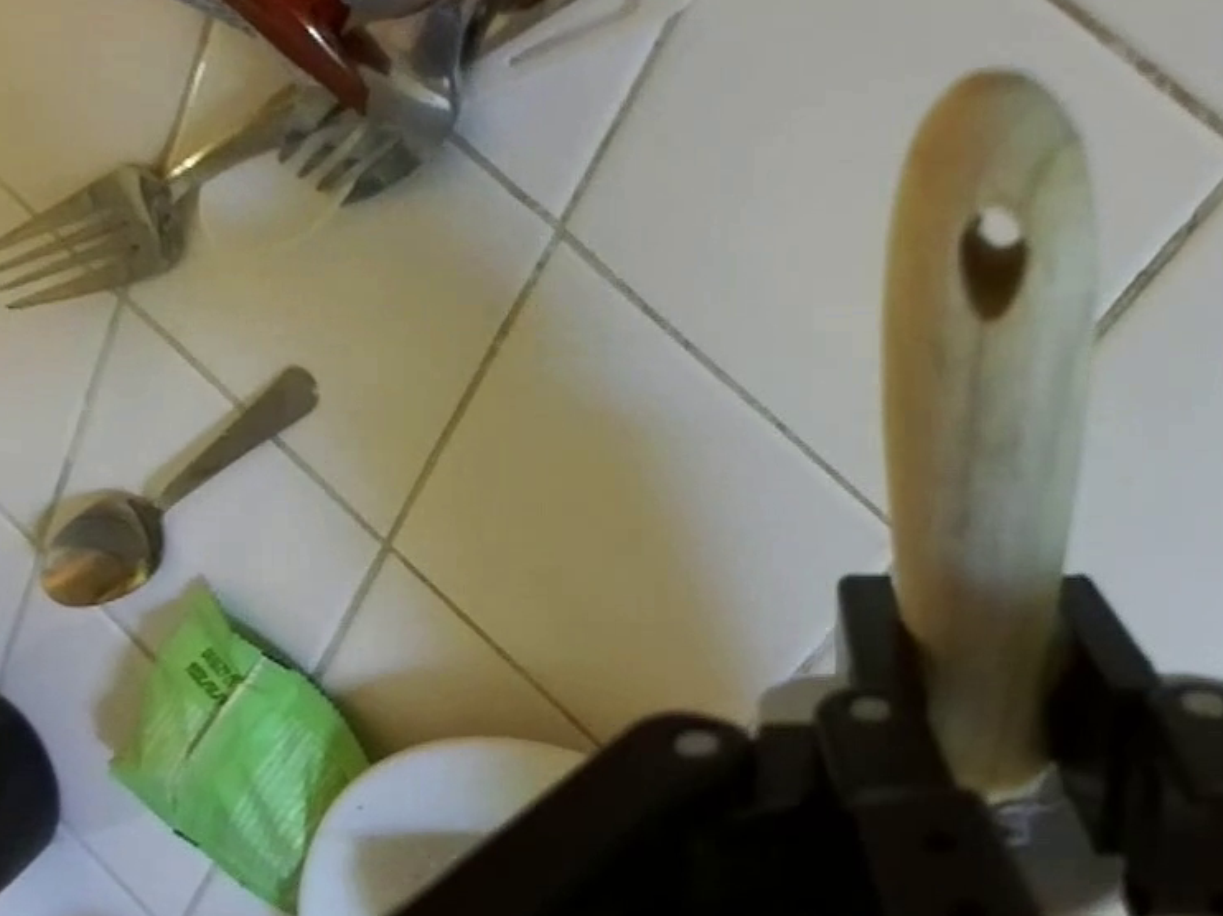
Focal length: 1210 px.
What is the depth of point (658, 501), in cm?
30.3
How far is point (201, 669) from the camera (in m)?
0.376
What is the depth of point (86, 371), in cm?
38.8
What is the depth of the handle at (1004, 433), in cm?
15.0
